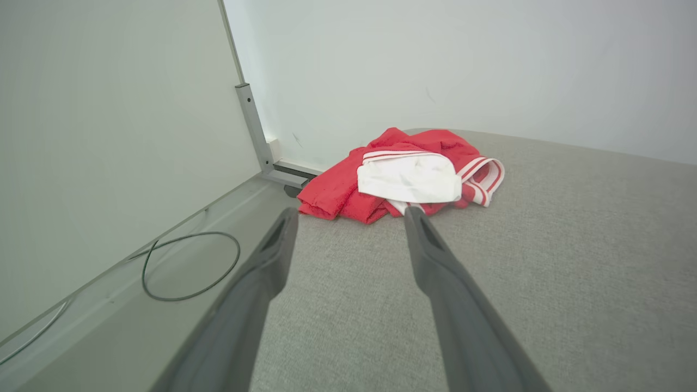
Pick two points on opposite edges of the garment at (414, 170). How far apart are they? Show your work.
Actual size ≈ 23.0 cm
Edge pixels: (305, 186), (494, 159)
Size in pixels = √((494 − 305)² + (186 − 159)²) = 191 px
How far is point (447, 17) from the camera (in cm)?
53.2
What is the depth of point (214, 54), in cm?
70.3
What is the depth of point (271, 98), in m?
0.859
